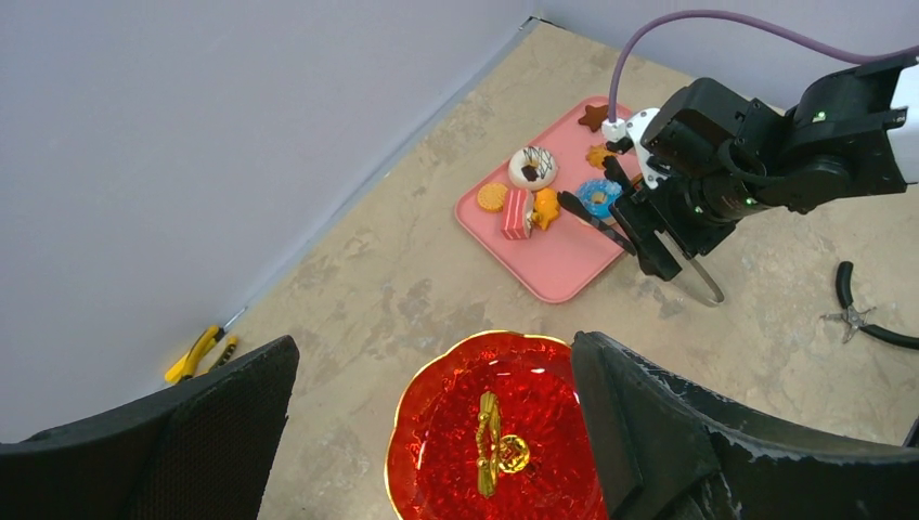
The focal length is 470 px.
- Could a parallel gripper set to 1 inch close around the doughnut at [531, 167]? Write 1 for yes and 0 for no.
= 0
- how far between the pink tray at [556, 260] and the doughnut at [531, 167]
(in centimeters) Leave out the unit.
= 14.0
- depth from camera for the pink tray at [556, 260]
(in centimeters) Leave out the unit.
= 61.3
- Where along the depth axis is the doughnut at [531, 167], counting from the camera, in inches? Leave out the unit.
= 25.7
